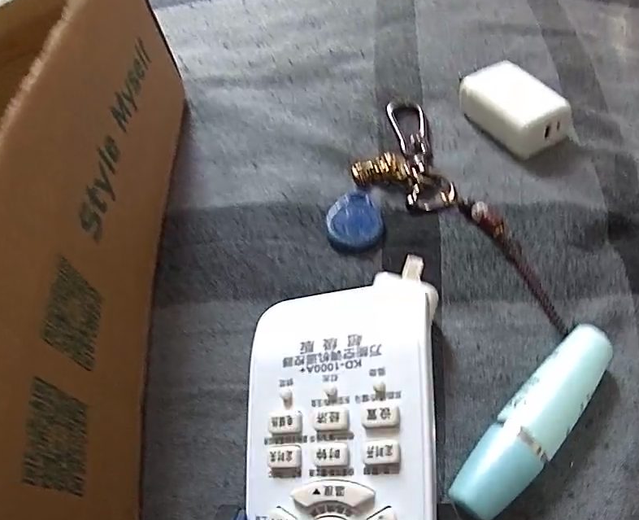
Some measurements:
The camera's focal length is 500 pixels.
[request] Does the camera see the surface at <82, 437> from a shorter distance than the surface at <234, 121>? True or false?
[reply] true
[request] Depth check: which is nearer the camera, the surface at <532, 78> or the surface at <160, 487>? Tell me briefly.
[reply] Should be the surface at <160, 487>.
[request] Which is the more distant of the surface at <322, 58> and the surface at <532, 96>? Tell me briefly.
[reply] My answer is the surface at <322, 58>.
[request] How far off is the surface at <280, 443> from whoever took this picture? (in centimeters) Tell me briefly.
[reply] The surface at <280, 443> sits about 11.6 cm away.
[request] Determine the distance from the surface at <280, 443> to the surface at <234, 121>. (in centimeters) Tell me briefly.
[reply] Best guess: 21.9 cm.
